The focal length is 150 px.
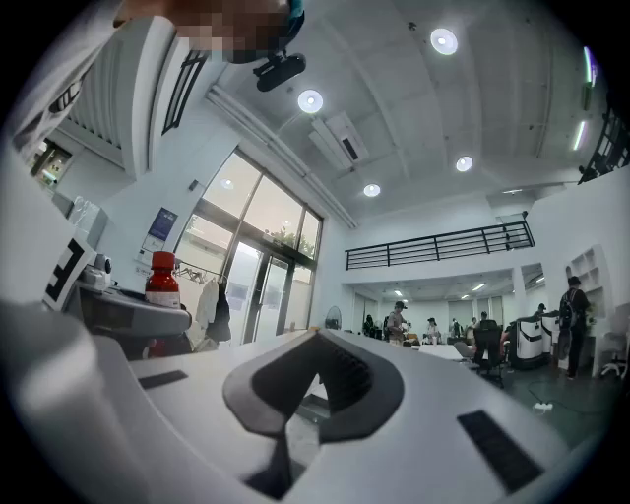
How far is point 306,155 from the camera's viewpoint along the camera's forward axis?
4496 millimetres

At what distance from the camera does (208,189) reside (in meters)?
2.485

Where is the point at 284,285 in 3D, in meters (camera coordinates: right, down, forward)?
(-0.853, 0.776, 3.687)

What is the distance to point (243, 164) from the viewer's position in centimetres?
318.5

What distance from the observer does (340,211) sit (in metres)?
5.334

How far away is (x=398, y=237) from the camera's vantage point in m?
4.765

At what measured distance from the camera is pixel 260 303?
3070 millimetres

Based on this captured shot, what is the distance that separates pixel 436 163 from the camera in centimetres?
400.0

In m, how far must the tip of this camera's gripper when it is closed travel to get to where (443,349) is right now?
2.969

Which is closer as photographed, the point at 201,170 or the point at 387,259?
the point at 201,170

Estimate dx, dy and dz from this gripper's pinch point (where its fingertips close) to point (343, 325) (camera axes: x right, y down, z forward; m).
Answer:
(0.906, 2.507, 5.008)

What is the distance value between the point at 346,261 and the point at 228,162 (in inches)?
194.62

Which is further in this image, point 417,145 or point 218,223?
point 417,145

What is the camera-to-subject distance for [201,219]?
2370 mm

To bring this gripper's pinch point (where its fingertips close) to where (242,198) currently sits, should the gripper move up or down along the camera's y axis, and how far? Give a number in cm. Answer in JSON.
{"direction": "up", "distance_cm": 138.8}

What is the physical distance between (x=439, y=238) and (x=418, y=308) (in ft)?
16.395

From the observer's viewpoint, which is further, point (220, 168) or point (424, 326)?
point (424, 326)

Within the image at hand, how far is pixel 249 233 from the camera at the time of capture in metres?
3.086

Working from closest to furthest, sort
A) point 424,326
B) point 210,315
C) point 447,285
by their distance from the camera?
point 210,315, point 447,285, point 424,326

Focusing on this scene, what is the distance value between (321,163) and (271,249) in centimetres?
361.5

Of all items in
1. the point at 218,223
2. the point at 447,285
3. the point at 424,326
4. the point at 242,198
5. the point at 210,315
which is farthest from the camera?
the point at 424,326

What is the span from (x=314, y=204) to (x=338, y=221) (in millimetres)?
1309

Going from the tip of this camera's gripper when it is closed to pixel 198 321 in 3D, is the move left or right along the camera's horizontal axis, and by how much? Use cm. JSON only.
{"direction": "left", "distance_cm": 193.3}

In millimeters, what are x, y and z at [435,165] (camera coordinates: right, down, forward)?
(4258, -3268, 4078)

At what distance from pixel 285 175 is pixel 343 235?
122.33 inches

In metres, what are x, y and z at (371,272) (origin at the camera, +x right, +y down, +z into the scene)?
(1.781, 0.559, 4.805)

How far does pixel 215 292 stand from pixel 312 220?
3791 millimetres
